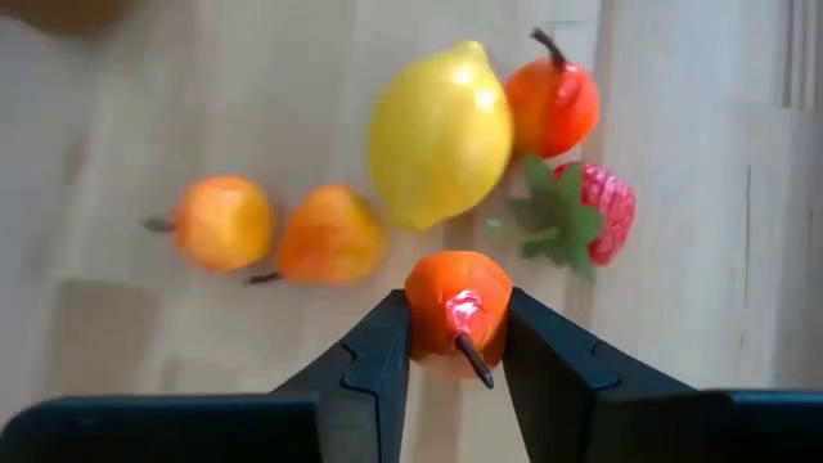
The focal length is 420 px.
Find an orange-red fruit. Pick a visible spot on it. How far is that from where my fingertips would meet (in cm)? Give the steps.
Where the fingertips would meet: pixel (459, 302), depth ≈ 10.9 cm
Orange-red fruit: pixel (224, 217), depth ≈ 12.3 cm
Forward = object depth - fingertip depth = 12.3 - 10.9 = 1.4 cm
Right of the fingertips ≈ -6.8 cm
Down from the fingertips ≈ -2.3 cm
Straight-line distance = √(forward² + right² + down²) = √(1.4² + (-6.8)² + (-2.3)²) = 7.3 cm
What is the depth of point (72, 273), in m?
0.147
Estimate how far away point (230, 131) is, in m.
0.150
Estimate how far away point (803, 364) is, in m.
0.138
